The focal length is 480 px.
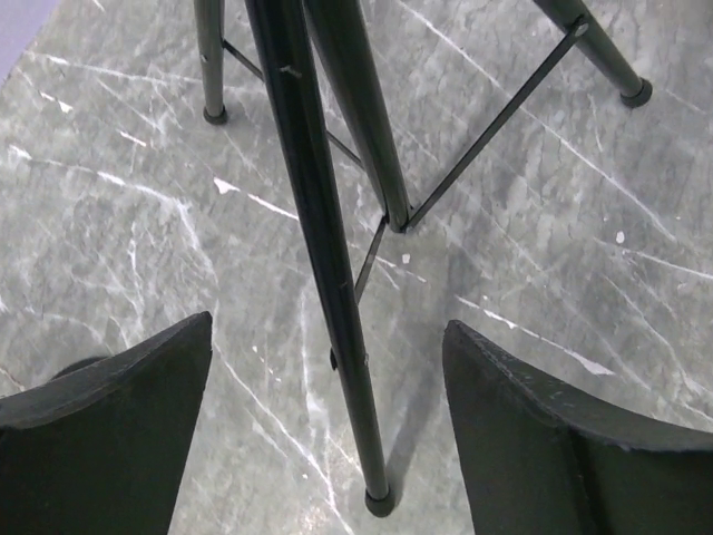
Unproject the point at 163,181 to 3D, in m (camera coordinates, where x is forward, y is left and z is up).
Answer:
(0.405, 0.165, 0.073)

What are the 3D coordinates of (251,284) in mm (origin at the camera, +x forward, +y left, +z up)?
(366, 81, -13)

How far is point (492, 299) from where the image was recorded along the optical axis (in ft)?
1.08

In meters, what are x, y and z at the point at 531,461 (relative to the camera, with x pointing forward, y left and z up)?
(0.081, -0.029, -0.033)

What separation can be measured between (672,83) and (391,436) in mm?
314

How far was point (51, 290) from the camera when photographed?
40.0 cm

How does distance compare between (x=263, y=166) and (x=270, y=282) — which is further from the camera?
(x=263, y=166)

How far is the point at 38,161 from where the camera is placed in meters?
0.44

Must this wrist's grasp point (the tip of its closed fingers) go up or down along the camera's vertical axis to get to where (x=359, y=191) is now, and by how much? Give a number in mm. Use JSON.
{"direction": "up", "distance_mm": 76}

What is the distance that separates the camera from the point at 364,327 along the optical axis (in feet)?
1.12

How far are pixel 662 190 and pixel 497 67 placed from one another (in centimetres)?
14.8

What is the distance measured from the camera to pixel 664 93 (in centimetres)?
34.1

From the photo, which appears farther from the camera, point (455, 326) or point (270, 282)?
point (270, 282)

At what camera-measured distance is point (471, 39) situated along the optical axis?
1.251 ft

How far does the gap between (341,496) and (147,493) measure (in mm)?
241

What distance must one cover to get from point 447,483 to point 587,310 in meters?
0.14

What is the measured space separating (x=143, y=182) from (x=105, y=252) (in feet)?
0.22

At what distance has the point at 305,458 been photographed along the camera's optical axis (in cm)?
32.6

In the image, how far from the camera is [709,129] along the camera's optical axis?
32.9cm

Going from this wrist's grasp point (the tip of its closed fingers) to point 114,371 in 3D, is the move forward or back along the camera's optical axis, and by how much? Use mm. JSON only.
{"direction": "back", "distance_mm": 54}

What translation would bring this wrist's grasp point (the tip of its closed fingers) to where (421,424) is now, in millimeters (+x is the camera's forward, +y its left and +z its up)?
(169, -52, -85)

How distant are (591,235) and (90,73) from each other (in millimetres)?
462

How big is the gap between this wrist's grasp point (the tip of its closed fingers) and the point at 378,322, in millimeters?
193

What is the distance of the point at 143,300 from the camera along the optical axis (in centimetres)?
38.0

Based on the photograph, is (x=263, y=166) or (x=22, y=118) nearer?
(x=263, y=166)

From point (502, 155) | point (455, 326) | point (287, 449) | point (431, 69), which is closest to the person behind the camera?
point (455, 326)

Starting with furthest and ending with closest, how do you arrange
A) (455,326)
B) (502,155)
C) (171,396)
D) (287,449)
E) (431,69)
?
(431,69) > (502,155) > (287,449) > (455,326) > (171,396)
